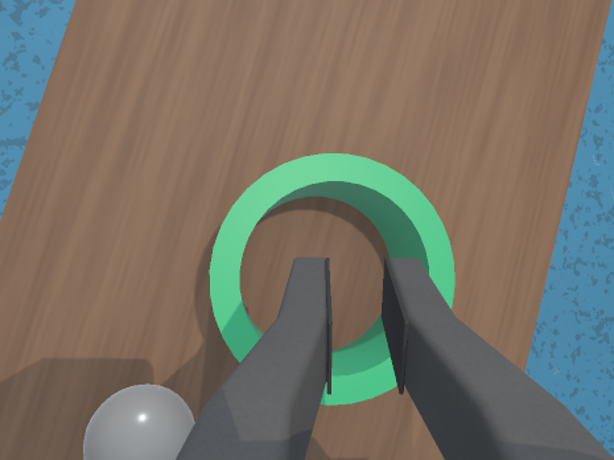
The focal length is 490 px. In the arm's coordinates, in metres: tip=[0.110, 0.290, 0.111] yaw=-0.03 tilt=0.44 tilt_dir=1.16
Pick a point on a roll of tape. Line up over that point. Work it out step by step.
Roll of tape: at (388, 216)
Where the gripper would land: (298, 274)
Offset right in the image ≈ 0.036 m
Offset up in the image ≈ 0.027 m
Image right, in the arm's axes = (cos(yaw), sin(yaw)) = (cos(-0.03), sin(-0.03)) = (1.000, -0.030)
Image up, in the arm's axes = (-sin(yaw), cos(yaw)) = (0.030, 1.000)
Move = offset right × image right + offset up × image up = 0.036 × (1.000, -0.030) + 0.027 × (0.030, 1.000) = (0.037, 0.026) m
Goal = tip + move = (0.110, 0.290) + (0.037, 0.026) = (0.147, 0.316) m
Length of the move = √(0.037² + 0.026²) = 0.045 m
Lined up to begin with (within 0.02 m)? 0.045 ≥ 0.02, so no
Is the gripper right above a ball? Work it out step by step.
Ball: at (136, 432)
Where the gripper would land: (298, 274)
Offset right in the image ≈ -0.066 m
Offset up in the image ≈ -0.057 m
Image right, in the arm's axes = (cos(yaw), sin(yaw)) = (cos(-0.03), sin(-0.03)) = (1.000, -0.030)
Image up, in the arm's axes = (-sin(yaw), cos(yaw)) = (0.030, 1.000)
Move = offset right × image right + offset up × image up = -0.066 × (1.000, -0.030) + (-0.057) × (0.030, 1.000) = (-0.068, -0.055) m
Goal = tip + move = (0.110, 0.290) + (-0.068, -0.055) = (0.042, 0.235) m
Length of the move = √((-0.068)² + (-0.055)²) = 0.087 m
Lined up (within 0.02 m)? 0.087 ≥ 0.02, so no
